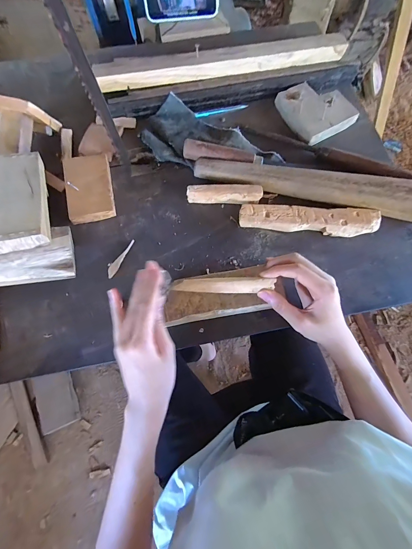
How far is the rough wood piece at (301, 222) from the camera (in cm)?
40.9
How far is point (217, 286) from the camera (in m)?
0.327
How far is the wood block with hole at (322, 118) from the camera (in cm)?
48.0
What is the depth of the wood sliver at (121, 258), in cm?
39.5
